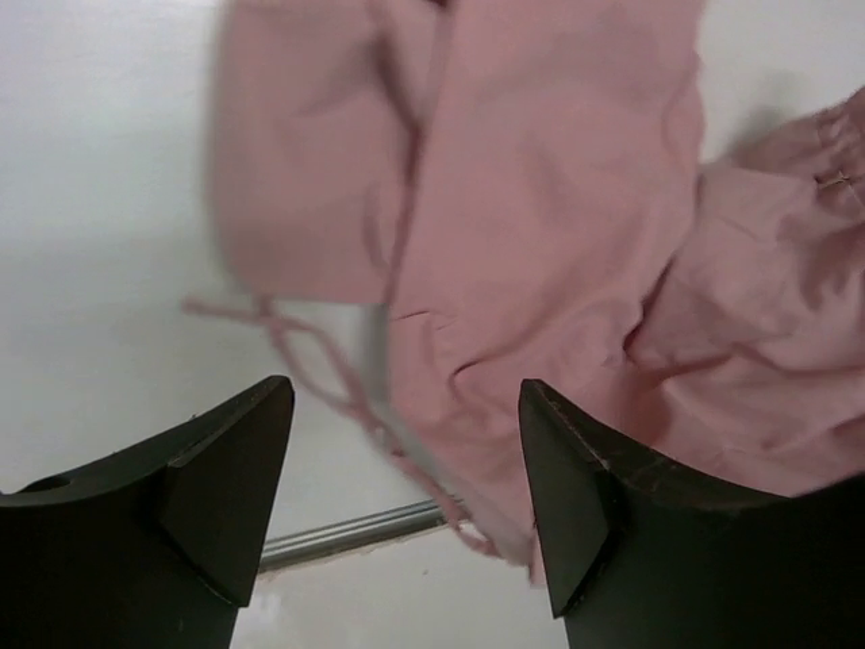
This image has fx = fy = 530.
Prompt: Can you confirm the trousers at 541,230 lies to the right of the end effector? (yes/no)
Response: Yes

Prompt: How far ahead of the fingertips, along the approach axis, is the trousers at 541,230, in cm?
Response: 17.7 cm

